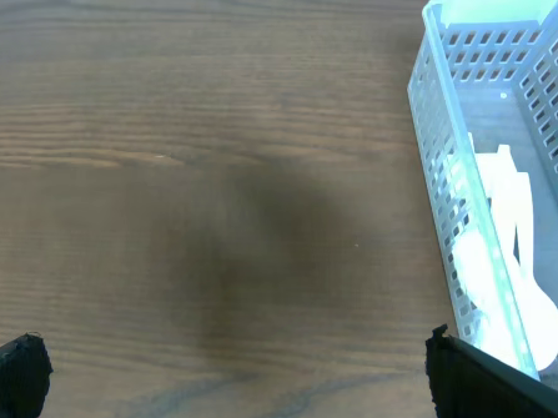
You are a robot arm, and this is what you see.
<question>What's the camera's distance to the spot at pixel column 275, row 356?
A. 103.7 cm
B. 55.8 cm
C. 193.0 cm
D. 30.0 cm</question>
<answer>D</answer>
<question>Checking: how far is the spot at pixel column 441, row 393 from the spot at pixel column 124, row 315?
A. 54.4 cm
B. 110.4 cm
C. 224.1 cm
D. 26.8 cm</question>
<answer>D</answer>
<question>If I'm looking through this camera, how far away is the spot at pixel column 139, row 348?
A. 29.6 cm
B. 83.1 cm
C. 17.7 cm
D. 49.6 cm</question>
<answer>A</answer>
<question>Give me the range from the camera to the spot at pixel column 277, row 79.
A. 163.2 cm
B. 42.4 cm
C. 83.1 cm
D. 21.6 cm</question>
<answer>B</answer>
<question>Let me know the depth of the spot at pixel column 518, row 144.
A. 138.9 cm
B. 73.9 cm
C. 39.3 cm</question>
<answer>C</answer>
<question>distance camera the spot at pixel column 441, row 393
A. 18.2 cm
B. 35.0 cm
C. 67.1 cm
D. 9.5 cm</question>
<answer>D</answer>
